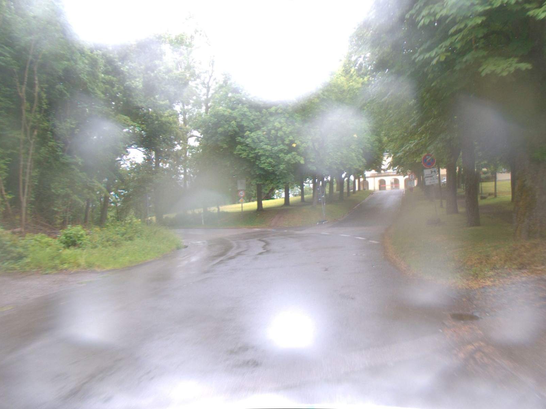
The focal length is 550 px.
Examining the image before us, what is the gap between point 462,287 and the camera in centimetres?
983

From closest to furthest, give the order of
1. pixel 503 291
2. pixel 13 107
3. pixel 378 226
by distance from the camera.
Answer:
pixel 503 291
pixel 13 107
pixel 378 226

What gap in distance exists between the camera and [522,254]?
10617 mm

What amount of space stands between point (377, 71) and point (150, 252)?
13.6 meters

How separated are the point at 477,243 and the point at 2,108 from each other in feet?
72.3

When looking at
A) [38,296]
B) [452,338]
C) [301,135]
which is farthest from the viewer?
[301,135]

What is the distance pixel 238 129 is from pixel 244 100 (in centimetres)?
302

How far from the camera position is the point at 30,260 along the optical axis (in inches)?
667

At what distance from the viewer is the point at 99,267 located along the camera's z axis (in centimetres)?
1724

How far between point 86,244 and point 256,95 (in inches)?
1136

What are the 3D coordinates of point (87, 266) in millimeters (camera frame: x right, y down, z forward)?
(-5752, 1822, 17248)

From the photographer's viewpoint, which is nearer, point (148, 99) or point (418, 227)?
point (418, 227)

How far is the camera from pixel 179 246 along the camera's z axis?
28042 millimetres

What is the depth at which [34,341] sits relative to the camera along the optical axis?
23.3 feet

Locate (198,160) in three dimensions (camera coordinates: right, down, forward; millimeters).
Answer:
(-6777, -3875, 50537)

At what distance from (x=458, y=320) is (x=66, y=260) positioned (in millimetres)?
13521

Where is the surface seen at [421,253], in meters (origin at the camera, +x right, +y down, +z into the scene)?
(3.95, 1.25, 14.52)

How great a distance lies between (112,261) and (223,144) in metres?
28.1

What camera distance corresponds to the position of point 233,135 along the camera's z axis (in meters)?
46.0

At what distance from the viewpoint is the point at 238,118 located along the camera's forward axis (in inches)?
1792

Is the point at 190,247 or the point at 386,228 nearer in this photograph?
the point at 190,247

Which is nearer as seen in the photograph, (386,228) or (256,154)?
(386,228)

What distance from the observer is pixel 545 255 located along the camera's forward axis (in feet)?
33.9
